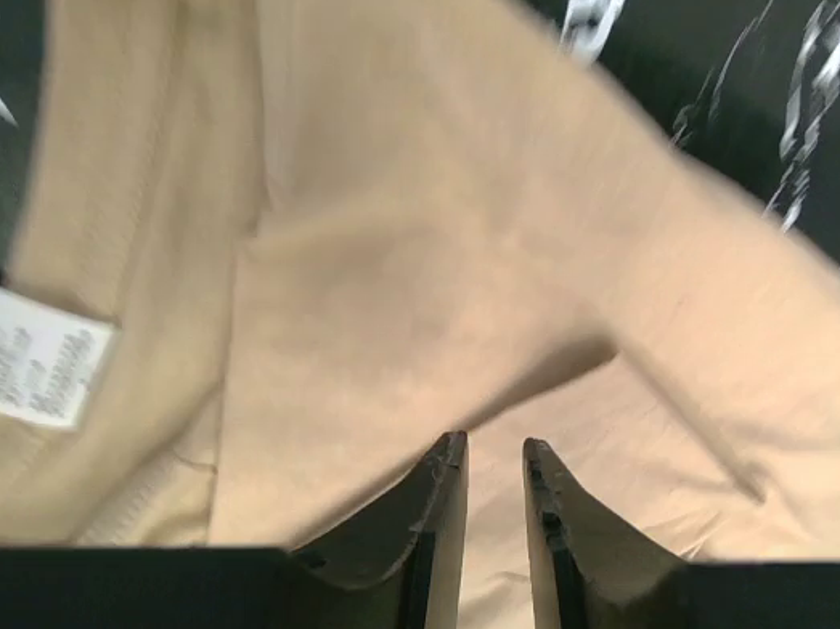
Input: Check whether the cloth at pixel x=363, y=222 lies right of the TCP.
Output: no
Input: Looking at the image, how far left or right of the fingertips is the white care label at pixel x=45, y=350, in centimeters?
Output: left: 11.4 centimeters
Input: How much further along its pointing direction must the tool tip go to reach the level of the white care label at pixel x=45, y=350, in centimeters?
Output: 2.3 centimeters
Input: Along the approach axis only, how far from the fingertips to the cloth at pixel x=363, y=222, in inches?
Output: 2.3 inches
